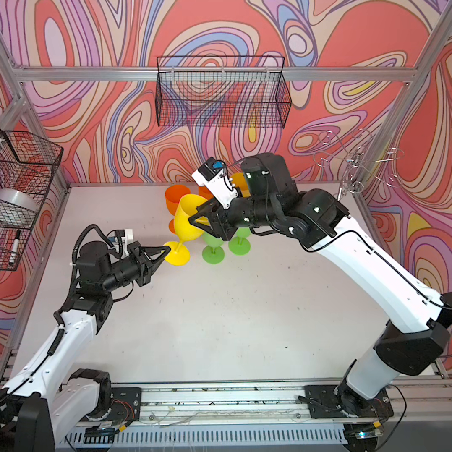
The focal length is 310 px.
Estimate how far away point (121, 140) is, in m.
1.13
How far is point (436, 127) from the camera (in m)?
0.87
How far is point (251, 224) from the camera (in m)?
0.56
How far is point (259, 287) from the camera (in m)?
0.95
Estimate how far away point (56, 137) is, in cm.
110.8
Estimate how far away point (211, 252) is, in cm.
102.0
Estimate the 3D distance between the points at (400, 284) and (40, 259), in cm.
104.7
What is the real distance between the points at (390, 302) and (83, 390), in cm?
56.5
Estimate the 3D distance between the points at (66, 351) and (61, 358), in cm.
1.5
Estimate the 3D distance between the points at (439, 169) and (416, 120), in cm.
21.4
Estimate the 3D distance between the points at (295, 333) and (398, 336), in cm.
42.9
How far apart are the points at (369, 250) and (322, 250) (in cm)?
6.3
